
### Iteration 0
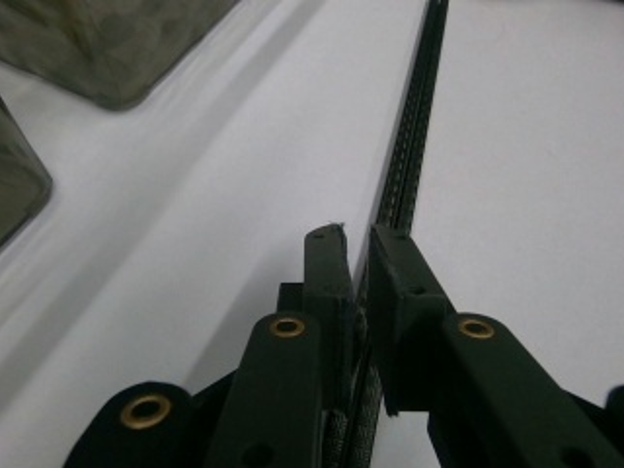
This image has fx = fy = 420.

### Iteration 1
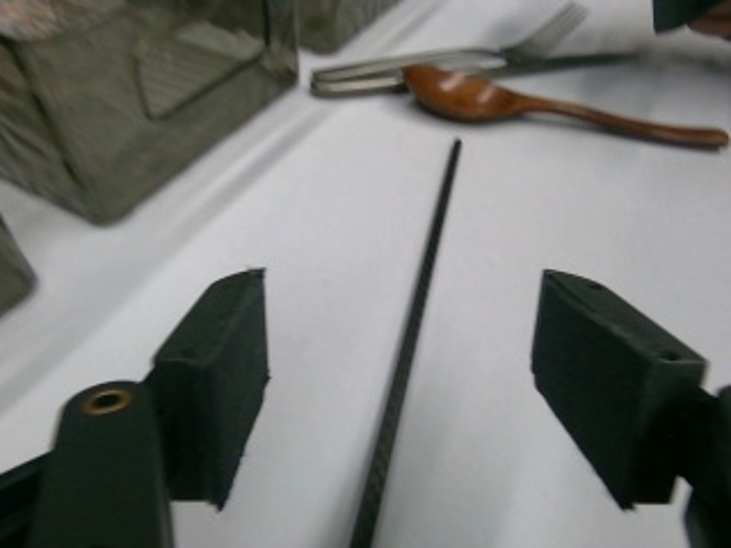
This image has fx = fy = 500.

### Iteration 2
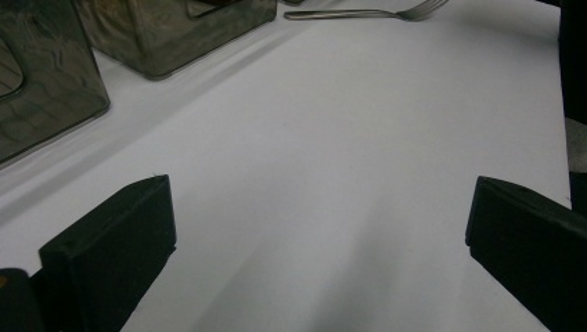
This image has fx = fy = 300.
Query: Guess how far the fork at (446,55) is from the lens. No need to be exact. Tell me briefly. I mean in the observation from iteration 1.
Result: Maybe 321 mm.
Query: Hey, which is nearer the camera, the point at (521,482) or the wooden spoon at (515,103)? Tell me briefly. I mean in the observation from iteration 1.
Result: The nearer one is the point at (521,482).
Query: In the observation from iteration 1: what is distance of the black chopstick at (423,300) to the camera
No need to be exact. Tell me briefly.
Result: It's roughly 192 mm from the lens.
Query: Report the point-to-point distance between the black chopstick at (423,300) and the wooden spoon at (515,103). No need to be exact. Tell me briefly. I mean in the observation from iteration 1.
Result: My estimate is 144 mm.
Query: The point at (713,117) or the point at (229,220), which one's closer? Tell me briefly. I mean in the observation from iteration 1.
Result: The point at (229,220) is the nearer one.
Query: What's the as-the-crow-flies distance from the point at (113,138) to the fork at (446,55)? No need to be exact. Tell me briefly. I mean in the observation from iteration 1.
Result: My estimate is 220 mm.
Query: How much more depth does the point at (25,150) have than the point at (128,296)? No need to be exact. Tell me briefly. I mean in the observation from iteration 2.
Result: It's 86 mm deeper.
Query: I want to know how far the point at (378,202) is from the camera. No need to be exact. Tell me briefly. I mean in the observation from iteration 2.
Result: The camera is 164 mm from the point at (378,202).
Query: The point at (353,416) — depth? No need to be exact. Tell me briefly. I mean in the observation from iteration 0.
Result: 92 mm from the camera.
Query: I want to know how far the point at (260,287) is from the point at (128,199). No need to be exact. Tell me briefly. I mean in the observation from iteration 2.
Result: About 76 mm, straight-line.
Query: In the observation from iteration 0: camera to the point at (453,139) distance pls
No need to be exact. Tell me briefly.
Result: About 161 mm.
